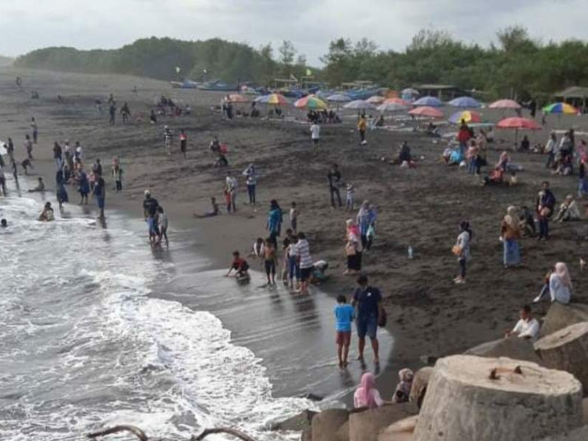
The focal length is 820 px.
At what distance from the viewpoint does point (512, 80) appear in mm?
56678

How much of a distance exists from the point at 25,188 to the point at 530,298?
2236 centimetres

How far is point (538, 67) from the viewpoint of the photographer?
55.7 m

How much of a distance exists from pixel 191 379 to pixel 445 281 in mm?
5519

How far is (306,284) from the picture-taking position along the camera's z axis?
15.7m

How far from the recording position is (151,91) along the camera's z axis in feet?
263

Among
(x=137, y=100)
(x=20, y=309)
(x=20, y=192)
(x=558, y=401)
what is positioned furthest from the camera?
(x=137, y=100)

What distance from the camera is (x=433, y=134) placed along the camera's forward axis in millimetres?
36998

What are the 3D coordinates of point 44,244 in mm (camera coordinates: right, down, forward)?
(-6553, 634, 21908)

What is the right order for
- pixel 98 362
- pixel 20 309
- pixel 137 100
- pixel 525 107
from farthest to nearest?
pixel 137 100, pixel 525 107, pixel 20 309, pixel 98 362

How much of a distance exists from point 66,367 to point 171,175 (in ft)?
59.5

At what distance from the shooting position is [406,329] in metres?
13.3

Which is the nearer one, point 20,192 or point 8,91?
point 20,192

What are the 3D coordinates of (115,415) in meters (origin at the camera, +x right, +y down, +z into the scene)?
(-2.31, 2.53, 10.79)

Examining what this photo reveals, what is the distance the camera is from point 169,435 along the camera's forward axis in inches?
396

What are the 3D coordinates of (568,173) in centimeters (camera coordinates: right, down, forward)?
(841, -143, 2468)

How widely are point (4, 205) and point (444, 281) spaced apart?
17.8 m

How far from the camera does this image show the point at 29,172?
3418cm

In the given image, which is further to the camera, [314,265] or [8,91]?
[8,91]

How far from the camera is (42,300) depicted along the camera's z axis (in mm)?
16838

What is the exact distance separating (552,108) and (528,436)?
2910 cm

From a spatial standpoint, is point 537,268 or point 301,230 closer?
point 537,268

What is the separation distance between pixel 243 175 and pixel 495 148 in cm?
1022
